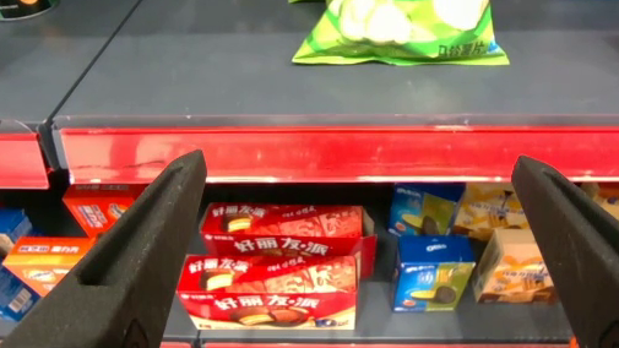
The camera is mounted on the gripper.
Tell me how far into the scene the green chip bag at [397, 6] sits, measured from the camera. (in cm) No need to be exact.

29

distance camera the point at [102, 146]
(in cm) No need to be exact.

29

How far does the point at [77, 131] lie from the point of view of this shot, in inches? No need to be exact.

11

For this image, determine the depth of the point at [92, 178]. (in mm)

298

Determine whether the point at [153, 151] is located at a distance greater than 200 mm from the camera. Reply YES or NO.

YES.

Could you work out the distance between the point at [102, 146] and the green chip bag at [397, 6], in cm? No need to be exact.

23

